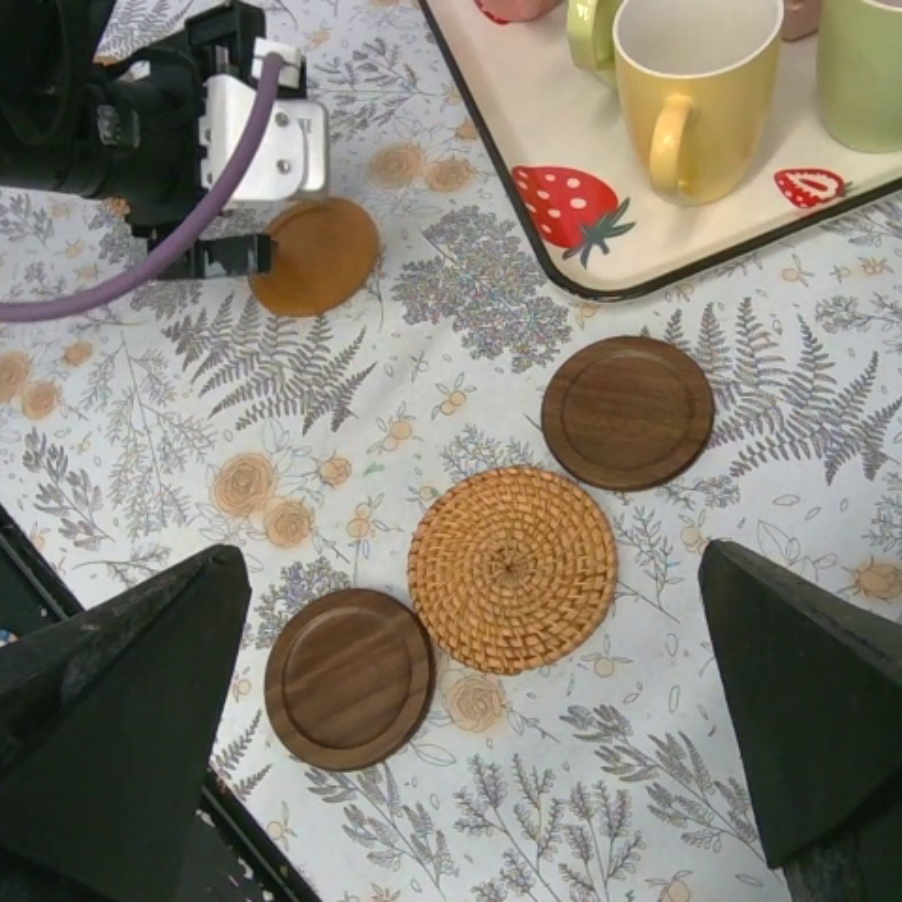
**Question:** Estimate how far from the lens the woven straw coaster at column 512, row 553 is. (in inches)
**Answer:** 16.3 in

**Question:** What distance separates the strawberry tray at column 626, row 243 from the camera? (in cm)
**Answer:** 47.3 cm

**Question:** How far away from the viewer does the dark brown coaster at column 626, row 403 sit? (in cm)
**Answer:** 43.1 cm

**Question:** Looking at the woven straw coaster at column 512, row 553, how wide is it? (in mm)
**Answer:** 106 mm

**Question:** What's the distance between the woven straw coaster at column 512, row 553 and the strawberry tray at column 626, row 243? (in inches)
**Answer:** 7.7 in

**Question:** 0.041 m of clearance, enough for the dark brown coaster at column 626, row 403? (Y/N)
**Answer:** N

